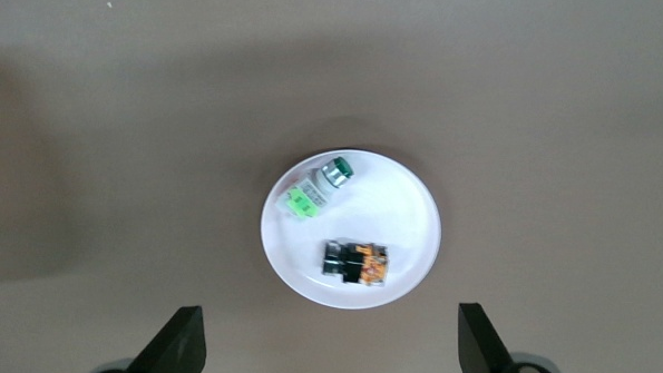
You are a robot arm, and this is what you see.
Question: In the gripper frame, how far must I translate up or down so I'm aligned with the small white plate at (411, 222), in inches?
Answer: down by 1.8 in

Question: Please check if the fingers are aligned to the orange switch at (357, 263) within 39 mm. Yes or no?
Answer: no

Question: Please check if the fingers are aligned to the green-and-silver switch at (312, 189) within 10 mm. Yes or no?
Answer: no

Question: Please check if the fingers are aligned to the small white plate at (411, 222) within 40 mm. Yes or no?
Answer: no

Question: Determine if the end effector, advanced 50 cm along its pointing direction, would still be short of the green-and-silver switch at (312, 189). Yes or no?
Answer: no

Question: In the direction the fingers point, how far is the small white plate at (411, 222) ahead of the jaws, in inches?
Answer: 11.4 in

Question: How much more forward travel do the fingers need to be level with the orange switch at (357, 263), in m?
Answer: 0.273 m

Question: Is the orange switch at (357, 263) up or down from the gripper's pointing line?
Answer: down

